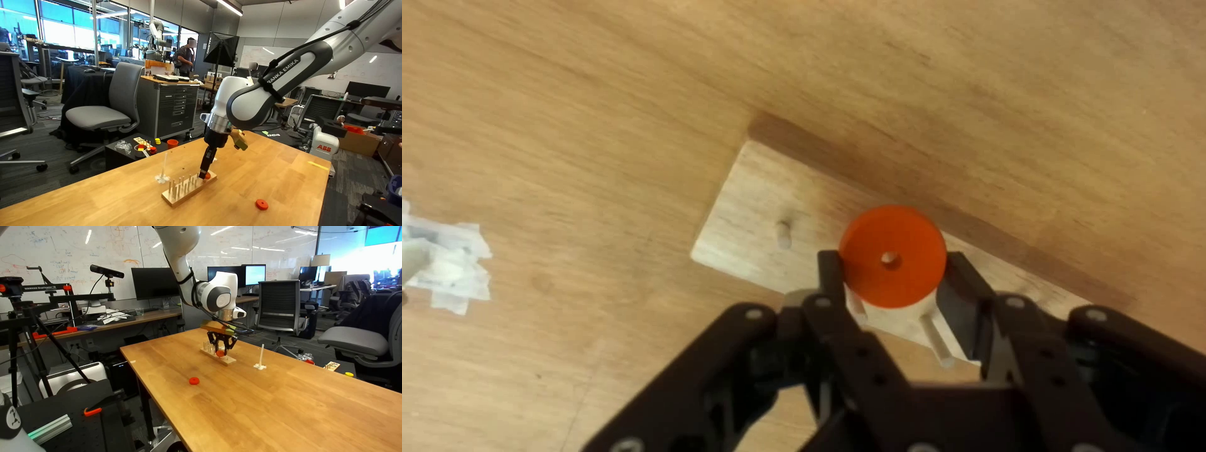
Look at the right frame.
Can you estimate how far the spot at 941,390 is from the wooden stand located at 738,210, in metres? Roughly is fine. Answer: 0.11 m
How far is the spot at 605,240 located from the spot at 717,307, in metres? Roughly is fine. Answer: 0.05 m
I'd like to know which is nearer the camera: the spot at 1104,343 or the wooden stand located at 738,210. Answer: the spot at 1104,343
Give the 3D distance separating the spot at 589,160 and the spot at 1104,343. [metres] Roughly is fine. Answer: 0.17 m
